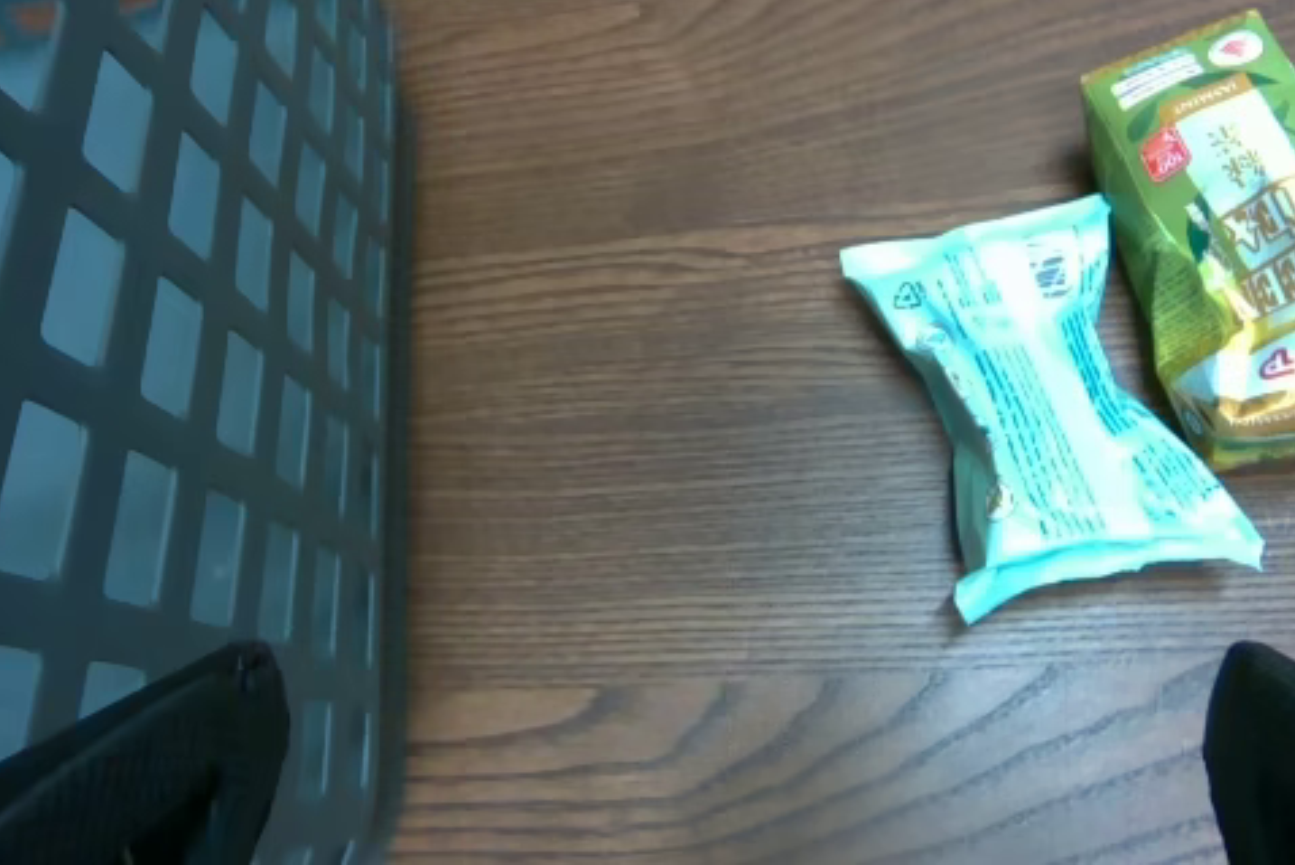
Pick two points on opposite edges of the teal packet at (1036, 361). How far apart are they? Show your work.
True span ≈ 11.5 cm
Endpoints: (989, 221), (1108, 573)
Apparent span = √((1108 - 989)² + (573 - 221)²) = 372 px
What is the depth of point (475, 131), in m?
0.373
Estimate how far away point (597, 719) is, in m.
0.270
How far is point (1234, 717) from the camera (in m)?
0.082
